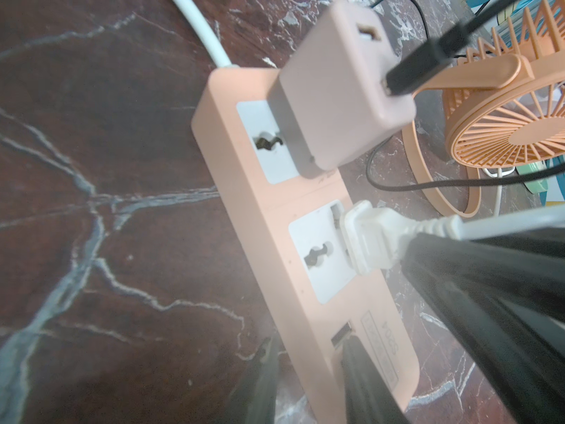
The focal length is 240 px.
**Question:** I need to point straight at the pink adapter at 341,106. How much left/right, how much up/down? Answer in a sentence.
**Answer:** Move the gripper 1.1 cm to the right and 8.2 cm up.

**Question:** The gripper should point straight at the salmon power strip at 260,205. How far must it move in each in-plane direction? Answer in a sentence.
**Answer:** Move 1.8 cm to the left and 4.9 cm up.

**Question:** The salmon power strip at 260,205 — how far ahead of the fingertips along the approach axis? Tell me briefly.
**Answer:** About 1.9 cm, forward only.

